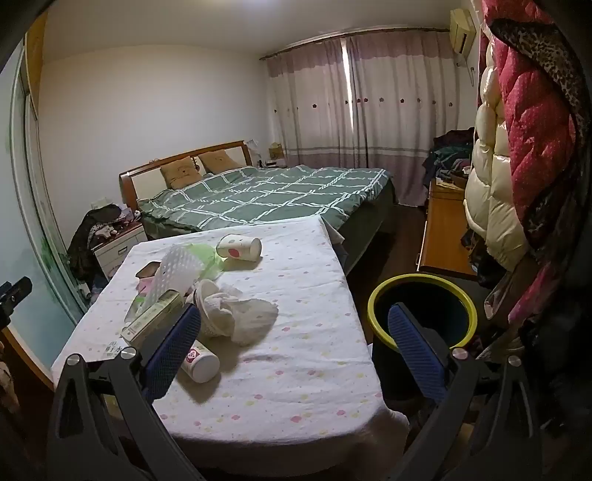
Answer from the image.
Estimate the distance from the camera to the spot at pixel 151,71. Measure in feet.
Approximately 5.7 feet.
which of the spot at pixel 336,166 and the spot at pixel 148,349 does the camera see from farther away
The spot at pixel 336,166.
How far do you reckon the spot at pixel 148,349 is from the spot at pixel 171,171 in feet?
Approximately 8.8 feet.
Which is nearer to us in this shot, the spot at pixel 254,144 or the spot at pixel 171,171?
The spot at pixel 171,171.
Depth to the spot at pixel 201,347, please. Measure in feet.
Approximately 0.9 feet.
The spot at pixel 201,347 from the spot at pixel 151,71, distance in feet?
Approximately 10.2 feet.
